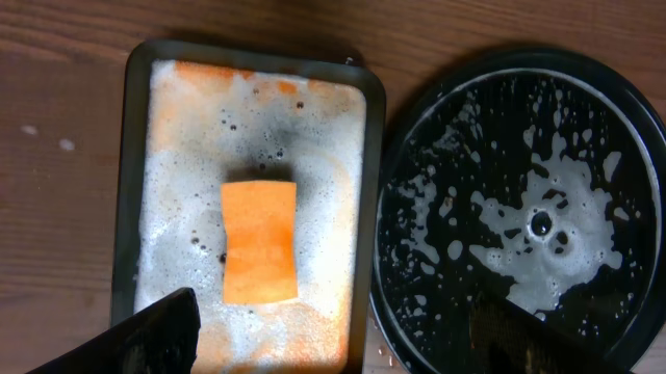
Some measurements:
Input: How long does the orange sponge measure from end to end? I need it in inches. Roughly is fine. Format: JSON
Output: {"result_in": 4}
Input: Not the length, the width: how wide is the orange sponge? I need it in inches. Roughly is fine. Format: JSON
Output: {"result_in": 2}
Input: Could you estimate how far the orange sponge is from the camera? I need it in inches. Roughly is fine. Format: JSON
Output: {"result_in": 10}
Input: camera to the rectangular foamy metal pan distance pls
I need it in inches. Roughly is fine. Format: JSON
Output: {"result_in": 10}
